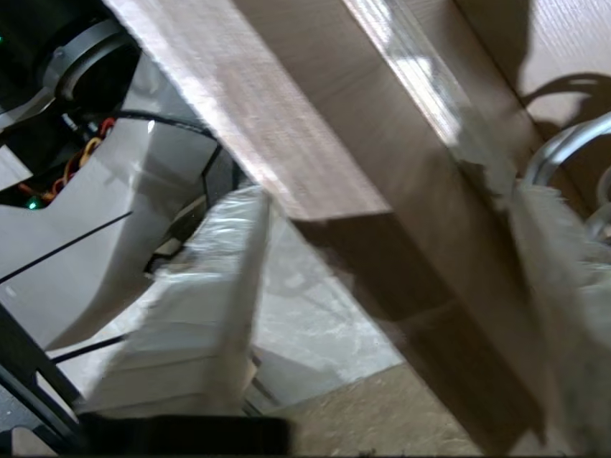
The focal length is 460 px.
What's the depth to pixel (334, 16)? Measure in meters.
0.15 m.
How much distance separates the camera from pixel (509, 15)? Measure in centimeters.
24 cm.
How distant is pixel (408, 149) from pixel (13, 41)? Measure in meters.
0.48 m.
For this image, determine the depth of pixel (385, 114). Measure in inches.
6 in.
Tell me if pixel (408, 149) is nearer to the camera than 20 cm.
Yes.
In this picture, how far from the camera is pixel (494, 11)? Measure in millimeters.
243 mm.
